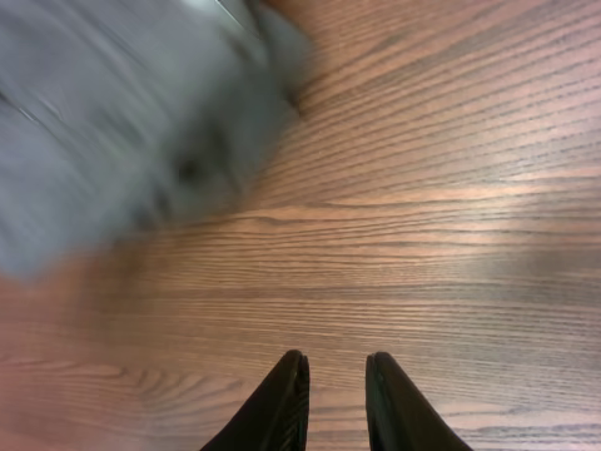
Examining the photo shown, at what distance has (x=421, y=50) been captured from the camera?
294 millimetres

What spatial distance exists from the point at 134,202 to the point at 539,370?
309mm

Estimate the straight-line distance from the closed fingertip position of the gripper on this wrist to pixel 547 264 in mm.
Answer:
230

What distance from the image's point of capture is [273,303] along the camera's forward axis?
14.99 inches

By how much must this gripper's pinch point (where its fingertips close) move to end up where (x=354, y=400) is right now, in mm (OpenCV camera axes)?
(39, 115, 249)

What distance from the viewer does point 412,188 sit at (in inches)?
12.02

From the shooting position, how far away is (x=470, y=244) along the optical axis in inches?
11.25

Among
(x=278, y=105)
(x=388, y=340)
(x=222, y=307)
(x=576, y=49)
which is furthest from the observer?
(x=222, y=307)

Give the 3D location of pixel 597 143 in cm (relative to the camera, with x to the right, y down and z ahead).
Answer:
(18.9, -5.2, 24.0)

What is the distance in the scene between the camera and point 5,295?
2.082 ft

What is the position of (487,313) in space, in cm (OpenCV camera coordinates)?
(13.6, 6.4, 28.3)

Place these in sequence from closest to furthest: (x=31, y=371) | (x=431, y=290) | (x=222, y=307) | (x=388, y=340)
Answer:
(x=431, y=290) → (x=388, y=340) → (x=222, y=307) → (x=31, y=371)

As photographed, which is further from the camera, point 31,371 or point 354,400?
point 31,371

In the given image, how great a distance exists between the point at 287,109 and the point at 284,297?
168 mm

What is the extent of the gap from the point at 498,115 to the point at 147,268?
0.386 m

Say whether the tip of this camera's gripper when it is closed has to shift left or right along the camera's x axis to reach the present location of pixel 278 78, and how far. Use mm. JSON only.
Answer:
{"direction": "left", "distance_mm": 25}

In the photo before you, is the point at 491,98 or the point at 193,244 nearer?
the point at 491,98

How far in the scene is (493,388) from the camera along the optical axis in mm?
284

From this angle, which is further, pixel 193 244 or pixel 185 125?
pixel 193 244

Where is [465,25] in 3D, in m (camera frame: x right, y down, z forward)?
(0.117, -0.142, 0.277)

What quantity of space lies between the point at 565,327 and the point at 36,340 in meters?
0.649

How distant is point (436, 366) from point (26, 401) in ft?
2.009

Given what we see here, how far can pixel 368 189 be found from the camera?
324 millimetres

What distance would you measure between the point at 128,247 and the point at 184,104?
254 millimetres

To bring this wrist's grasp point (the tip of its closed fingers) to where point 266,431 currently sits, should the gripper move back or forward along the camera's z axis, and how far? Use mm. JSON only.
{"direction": "back", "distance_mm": 35}

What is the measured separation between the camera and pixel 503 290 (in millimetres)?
275

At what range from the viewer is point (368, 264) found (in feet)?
1.078
